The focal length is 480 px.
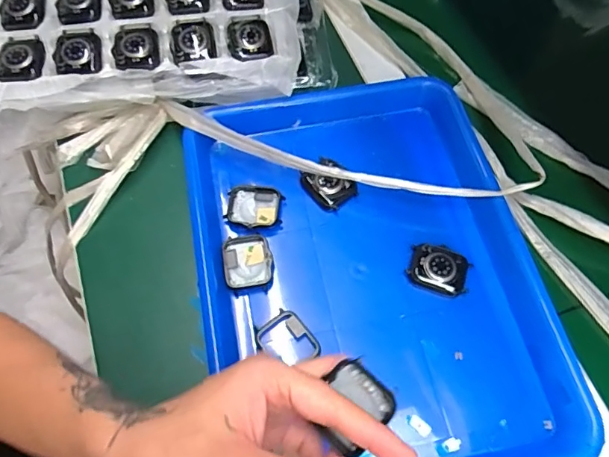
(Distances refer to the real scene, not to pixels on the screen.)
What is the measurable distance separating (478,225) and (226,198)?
8.35 inches

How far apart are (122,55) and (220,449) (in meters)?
0.33

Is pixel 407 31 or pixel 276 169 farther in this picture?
pixel 407 31

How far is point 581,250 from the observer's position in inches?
17.59

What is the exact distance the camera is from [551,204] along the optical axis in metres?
0.41

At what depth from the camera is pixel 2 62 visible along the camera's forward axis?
0.40m

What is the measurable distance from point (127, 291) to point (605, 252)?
16.55 inches

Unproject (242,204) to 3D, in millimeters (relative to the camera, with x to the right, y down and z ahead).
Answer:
(-53, -21, 410)

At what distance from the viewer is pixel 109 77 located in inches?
15.72

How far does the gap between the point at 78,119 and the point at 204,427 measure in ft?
1.07

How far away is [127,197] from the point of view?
0.43 metres

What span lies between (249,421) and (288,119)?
28.7 centimetres

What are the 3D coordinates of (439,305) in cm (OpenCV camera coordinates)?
(10.6, 6.0, 37.9)

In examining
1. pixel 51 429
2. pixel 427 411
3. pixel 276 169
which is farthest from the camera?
pixel 276 169

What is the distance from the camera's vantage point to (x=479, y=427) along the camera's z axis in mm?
340

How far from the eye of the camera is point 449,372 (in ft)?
1.17

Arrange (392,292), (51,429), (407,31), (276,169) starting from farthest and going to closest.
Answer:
(407,31) → (276,169) → (392,292) → (51,429)

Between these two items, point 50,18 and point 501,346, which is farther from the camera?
point 50,18

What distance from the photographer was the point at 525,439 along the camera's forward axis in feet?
1.09

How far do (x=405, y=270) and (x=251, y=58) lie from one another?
22.2 centimetres

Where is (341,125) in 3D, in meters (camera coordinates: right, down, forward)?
(0.035, -0.097, 0.454)

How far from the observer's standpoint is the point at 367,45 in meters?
0.49

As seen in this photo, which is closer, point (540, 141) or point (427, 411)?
point (427, 411)
